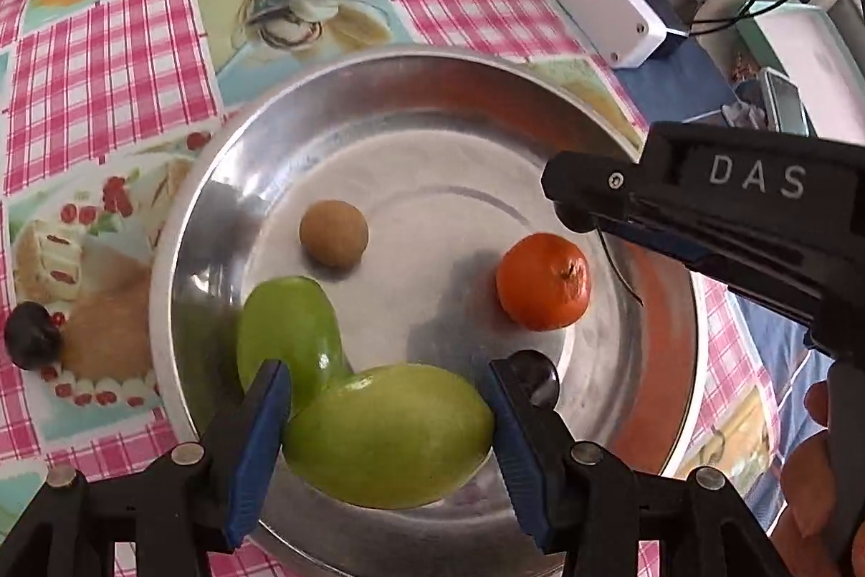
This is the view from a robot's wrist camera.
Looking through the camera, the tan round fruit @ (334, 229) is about 16.4 centimetres away.
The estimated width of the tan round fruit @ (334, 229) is 2.7 centimetres.
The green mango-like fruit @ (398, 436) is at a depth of 9.2 centimetres.
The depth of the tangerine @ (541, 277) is 16.0 centimetres.
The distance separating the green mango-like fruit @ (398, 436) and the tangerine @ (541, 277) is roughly 9.4 centimetres.
